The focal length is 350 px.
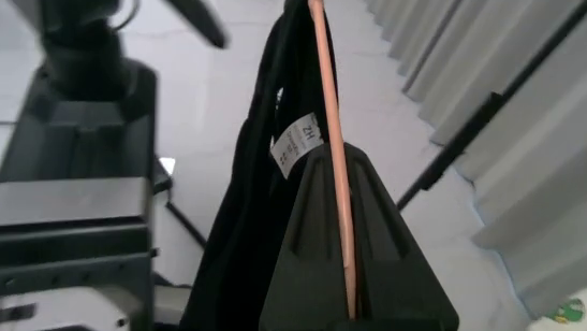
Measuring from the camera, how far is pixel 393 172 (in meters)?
1.53

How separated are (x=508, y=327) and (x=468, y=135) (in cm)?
87.2

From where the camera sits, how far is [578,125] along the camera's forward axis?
3.706 feet

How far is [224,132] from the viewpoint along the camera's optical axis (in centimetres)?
141.4

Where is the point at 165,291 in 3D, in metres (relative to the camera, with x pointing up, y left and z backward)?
(-0.273, 0.277, -0.761)

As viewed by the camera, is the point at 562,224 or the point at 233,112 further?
the point at 233,112

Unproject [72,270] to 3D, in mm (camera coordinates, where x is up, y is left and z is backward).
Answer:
(-104, 219, -349)

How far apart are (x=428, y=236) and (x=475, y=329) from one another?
35.3 centimetres

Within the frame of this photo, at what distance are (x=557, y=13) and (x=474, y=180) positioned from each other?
2.414 feet

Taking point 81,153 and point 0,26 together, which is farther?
point 0,26

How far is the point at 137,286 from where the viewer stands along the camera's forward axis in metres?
0.35

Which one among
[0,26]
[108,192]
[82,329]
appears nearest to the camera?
[82,329]

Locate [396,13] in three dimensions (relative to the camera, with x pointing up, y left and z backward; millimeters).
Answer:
(967, -655, -2154)

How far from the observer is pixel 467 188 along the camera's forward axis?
156.9 cm

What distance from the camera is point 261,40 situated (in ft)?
6.24

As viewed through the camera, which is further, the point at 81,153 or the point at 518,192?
the point at 518,192

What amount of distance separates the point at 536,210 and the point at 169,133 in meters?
1.40

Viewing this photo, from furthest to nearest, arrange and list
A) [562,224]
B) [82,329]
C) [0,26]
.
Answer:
[0,26], [562,224], [82,329]

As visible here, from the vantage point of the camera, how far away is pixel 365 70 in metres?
1.99

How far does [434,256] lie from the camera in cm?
129.8

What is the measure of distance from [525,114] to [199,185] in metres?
1.30

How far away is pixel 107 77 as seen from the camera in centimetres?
42.9

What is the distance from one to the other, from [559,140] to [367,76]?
1014 millimetres
